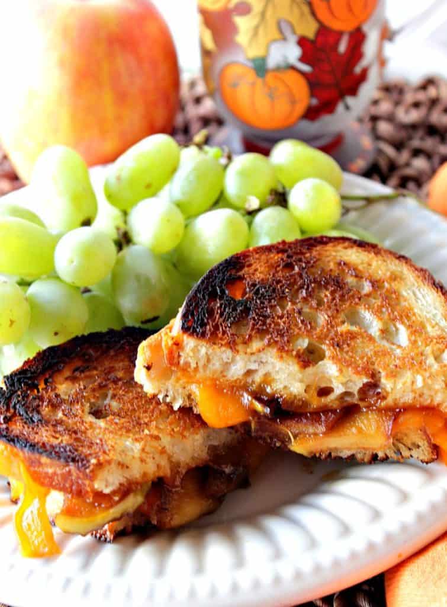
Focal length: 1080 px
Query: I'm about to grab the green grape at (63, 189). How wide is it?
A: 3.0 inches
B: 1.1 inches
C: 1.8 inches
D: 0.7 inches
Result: D
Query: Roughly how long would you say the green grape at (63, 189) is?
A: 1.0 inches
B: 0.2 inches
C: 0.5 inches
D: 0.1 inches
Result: A
